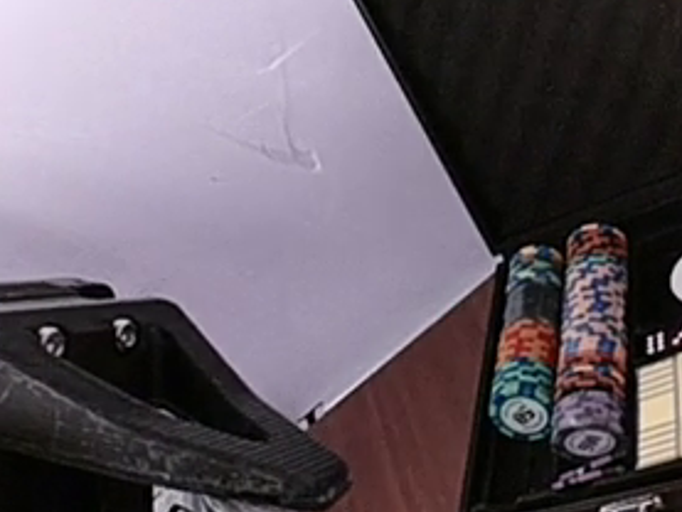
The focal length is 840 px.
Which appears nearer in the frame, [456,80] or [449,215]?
[456,80]

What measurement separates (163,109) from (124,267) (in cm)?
12.8

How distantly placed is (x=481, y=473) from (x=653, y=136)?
0.755 feet

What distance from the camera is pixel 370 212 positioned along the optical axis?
2.158 ft

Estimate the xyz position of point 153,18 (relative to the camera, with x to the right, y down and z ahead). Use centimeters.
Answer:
(-13.5, -16.5, 56.7)

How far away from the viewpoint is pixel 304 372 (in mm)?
709

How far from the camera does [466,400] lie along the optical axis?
543mm

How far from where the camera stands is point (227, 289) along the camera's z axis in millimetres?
666

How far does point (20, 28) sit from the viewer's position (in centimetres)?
55.3

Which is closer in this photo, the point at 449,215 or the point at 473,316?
the point at 473,316

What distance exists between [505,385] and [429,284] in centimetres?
23.3

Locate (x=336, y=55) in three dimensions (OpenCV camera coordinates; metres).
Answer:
(-0.006, -0.146, 0.600)

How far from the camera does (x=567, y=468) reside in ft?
1.338

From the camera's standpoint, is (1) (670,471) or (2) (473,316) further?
(2) (473,316)

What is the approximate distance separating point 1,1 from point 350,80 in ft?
0.862

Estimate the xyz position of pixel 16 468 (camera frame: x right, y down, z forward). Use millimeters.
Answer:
(-73, 46, 172)

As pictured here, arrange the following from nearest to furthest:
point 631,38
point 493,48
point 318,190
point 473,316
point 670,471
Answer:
point 670,471 → point 631,38 → point 493,48 → point 473,316 → point 318,190

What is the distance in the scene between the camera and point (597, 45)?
18.80 inches

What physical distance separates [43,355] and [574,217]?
0.428m

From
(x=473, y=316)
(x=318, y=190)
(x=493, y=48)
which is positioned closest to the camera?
(x=493, y=48)

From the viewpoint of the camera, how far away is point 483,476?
1.488ft

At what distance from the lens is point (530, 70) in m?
0.504

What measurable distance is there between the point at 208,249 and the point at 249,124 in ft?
0.343
